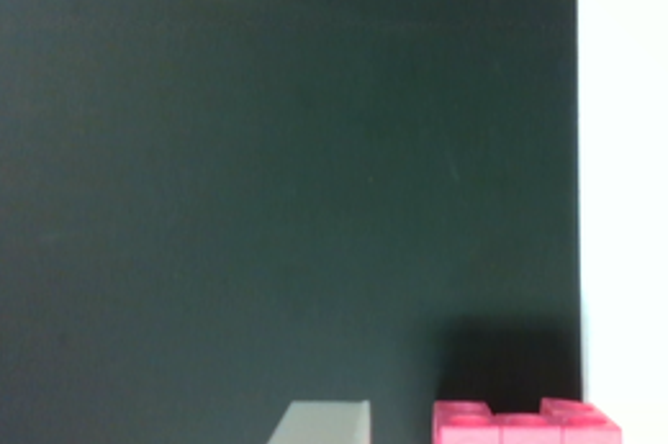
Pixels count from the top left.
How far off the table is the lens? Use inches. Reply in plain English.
It's 11.6 inches up.
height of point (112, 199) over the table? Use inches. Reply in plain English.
It's 0.0 inches up.
